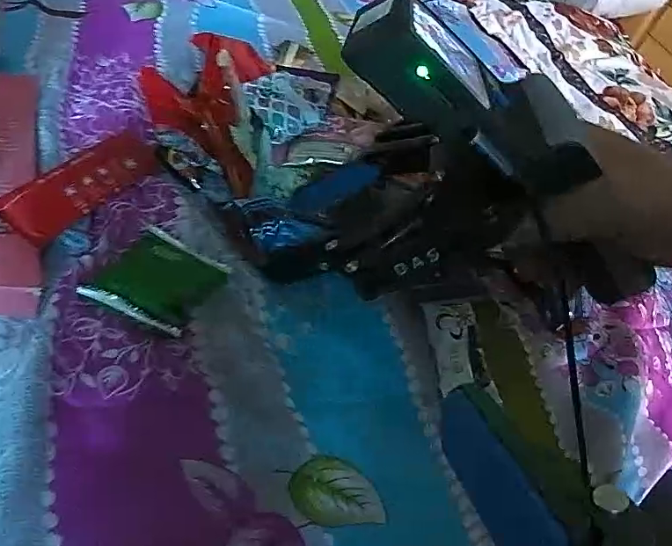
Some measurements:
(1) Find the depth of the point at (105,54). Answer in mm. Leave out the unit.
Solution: 362
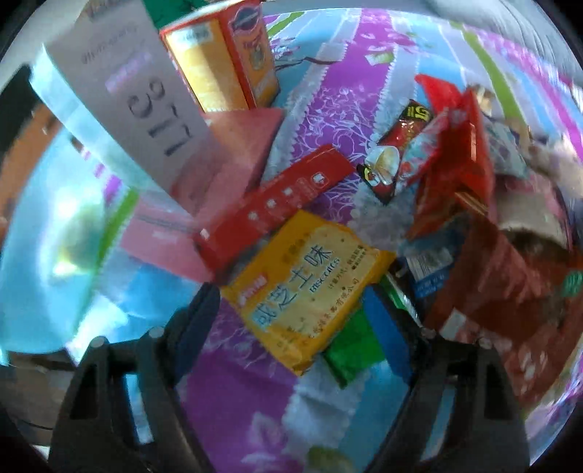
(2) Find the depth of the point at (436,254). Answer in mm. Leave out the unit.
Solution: 114
